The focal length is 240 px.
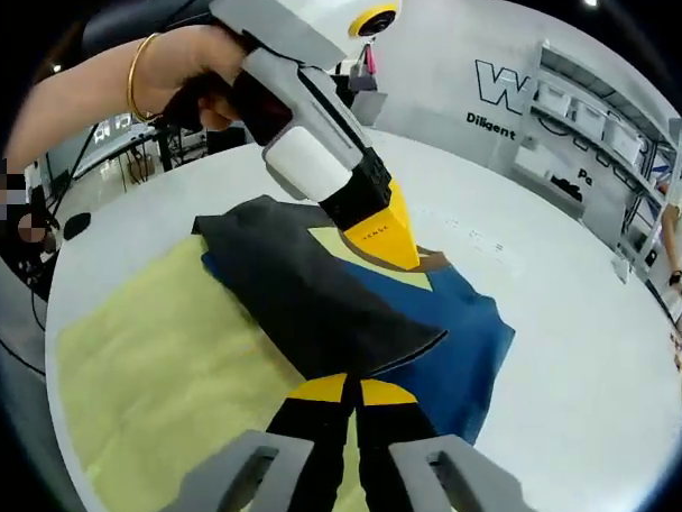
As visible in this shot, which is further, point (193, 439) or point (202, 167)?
point (202, 167)

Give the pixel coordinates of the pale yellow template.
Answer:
(155,381)

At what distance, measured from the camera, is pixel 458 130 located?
843mm

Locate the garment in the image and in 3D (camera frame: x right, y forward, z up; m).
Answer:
(346, 313), at (0.004, 0.176, -0.044)

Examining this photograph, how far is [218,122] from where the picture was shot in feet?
0.353

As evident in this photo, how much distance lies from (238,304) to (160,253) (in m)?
0.152

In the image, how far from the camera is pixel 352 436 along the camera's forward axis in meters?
0.117

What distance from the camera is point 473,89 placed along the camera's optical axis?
1637 mm

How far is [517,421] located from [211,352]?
0.826 ft

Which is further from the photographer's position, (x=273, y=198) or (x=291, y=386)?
(x=273, y=198)

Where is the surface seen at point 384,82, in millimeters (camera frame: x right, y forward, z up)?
(448, 2037, 1897)

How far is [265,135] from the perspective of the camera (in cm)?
8.7

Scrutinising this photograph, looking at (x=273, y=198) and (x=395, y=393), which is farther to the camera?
(x=273, y=198)

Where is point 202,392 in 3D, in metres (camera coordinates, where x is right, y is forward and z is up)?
(-0.100, 0.126, -0.095)

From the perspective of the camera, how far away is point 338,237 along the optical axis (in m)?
0.272

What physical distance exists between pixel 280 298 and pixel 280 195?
8.42 inches

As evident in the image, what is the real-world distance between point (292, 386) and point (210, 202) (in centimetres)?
31.7

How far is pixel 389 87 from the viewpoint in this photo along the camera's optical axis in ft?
6.694

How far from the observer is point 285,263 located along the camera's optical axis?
21.7 cm
